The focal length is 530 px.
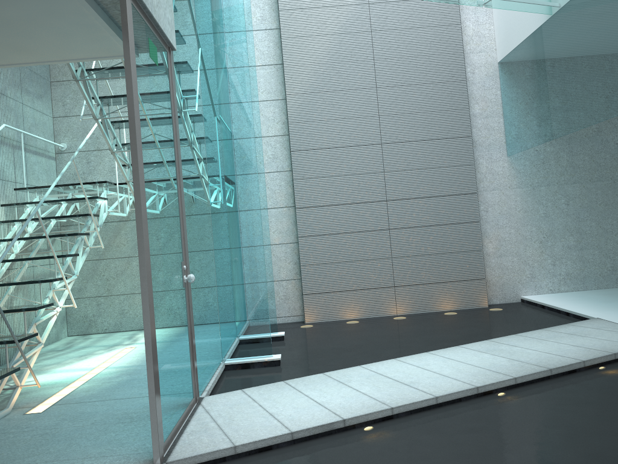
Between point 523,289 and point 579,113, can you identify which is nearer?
point 579,113

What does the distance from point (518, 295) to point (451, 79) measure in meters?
2.51

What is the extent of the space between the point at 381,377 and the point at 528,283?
343cm

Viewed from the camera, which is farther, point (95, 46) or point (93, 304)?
point (93, 304)

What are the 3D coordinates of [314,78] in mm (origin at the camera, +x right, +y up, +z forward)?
(56, 1469, 5845)

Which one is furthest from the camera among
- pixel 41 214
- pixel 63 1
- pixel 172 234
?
pixel 41 214

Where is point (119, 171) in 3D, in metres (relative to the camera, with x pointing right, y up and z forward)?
(-2.10, 0.47, 5.94)

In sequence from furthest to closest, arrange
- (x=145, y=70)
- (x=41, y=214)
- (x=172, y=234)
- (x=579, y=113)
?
(x=41, y=214) → (x=579, y=113) → (x=172, y=234) → (x=145, y=70)

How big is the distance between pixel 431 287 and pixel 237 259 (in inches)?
102

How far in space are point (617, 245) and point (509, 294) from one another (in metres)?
1.35

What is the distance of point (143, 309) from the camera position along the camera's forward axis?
2.24 meters

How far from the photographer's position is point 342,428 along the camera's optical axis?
257 cm

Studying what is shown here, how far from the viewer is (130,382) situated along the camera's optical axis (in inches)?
142

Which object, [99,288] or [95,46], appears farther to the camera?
[99,288]

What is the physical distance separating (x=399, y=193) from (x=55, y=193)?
3531 mm

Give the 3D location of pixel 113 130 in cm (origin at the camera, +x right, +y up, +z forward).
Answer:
(-160, 68, 437)

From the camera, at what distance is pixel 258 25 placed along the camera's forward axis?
6040 mm

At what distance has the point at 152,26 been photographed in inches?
108

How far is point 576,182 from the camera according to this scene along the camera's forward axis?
19.8 ft

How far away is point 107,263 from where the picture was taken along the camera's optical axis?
590 cm

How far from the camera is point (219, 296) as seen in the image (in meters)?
4.04

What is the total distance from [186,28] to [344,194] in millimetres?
2663

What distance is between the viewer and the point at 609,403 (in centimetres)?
264
